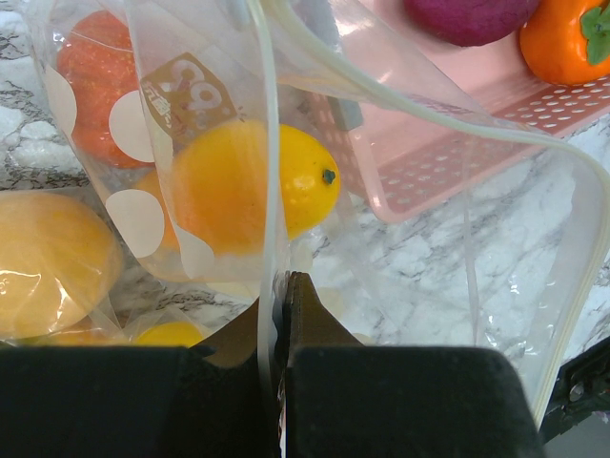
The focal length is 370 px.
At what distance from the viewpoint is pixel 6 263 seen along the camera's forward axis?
0.16 metres

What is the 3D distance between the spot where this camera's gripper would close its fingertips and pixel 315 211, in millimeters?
36

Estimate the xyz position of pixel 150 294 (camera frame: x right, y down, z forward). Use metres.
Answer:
(-0.114, 0.043, 0.269)

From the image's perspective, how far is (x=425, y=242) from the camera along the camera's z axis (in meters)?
0.35

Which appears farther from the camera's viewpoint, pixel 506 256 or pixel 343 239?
pixel 506 256

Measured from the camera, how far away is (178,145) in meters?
0.16

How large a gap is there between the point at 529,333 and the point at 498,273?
114 mm

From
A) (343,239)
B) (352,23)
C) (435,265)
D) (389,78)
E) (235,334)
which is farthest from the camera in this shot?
(435,265)

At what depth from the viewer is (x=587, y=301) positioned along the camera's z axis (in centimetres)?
48.0

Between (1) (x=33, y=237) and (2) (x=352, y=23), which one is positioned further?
(2) (x=352, y=23)

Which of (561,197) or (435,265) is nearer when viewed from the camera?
(435,265)

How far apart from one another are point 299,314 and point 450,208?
0.29m

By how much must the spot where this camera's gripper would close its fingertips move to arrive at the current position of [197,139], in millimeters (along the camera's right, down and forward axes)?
(-41, -59, 13)

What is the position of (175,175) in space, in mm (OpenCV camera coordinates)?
(-59, -26, 166)

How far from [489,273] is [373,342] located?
148 mm

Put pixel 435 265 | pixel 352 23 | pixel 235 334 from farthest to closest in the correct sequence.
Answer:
pixel 435 265, pixel 352 23, pixel 235 334

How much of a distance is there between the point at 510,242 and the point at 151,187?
0.36 m

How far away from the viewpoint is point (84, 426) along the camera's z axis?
0.03 metres

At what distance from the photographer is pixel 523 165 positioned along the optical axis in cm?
37.0

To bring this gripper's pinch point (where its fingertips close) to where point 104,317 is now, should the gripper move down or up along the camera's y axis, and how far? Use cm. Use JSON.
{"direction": "down", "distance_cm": 3.9}

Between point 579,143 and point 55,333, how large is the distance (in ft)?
1.58

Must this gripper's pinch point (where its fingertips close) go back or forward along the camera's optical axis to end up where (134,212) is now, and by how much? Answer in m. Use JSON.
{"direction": "forward", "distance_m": 0.021}

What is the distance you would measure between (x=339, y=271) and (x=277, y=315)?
0.23 m

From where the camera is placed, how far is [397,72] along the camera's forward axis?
0.29 metres

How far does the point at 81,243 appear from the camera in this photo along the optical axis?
190mm

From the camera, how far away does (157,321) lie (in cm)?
27.2

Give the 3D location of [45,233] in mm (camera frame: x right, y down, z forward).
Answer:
(-126, 0, 178)
